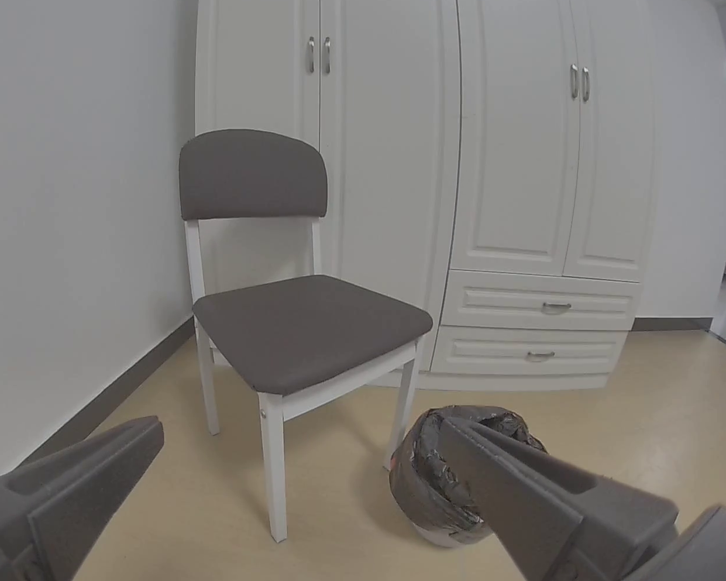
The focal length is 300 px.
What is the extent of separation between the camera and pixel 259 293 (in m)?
0.634

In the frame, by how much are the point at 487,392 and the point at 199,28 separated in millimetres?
1574

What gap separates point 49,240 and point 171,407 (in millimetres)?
620

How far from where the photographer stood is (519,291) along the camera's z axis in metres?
0.949

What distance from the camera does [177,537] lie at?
0.448m

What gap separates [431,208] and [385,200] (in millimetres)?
135

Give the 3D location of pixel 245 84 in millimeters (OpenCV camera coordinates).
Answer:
(-321, -608, 727)

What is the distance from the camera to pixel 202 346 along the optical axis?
64.4 centimetres

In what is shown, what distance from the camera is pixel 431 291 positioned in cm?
94.9

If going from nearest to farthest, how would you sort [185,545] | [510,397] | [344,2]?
[185,545] < [344,2] < [510,397]

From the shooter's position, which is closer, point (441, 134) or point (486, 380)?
point (441, 134)

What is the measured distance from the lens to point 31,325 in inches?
17.11

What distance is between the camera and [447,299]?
0.959m

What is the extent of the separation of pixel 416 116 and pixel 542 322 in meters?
0.767

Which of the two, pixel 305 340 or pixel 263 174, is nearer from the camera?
pixel 305 340

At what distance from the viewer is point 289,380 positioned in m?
0.370

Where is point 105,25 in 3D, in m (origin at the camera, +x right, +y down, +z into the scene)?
(-0.687, -0.764, 0.464)

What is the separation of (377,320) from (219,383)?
721 millimetres

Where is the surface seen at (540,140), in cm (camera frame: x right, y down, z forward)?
(54.4, -42.6, 79.9)

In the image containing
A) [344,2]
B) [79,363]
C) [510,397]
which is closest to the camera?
[79,363]

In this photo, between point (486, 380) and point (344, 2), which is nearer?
point (344, 2)

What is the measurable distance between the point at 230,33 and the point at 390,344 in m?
0.971

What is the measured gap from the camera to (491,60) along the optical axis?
721 millimetres
